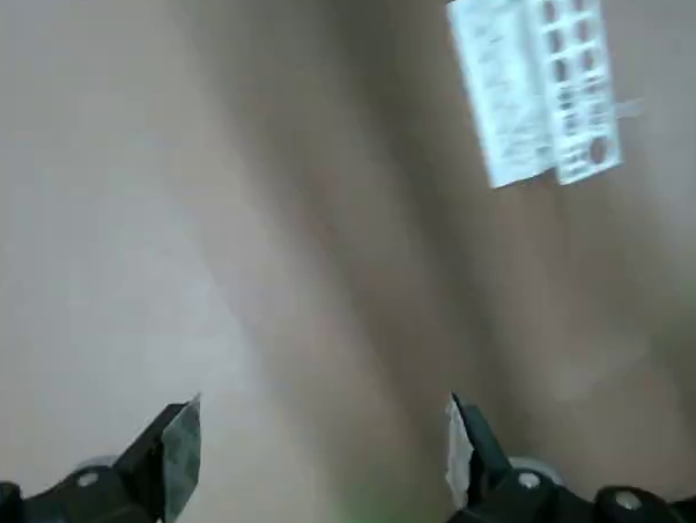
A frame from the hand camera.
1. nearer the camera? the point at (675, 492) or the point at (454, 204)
The point at (454, 204).
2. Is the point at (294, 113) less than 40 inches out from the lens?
Yes.
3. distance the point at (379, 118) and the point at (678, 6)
Around 16.4 inches.
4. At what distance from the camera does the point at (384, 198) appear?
Around 21.1 inches.
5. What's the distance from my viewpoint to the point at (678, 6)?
Around 22.3 inches.
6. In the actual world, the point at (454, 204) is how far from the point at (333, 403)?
Around 11.7 inches.
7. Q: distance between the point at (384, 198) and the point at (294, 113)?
Around 5.5 inches.
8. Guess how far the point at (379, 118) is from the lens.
Around 20.3 inches.
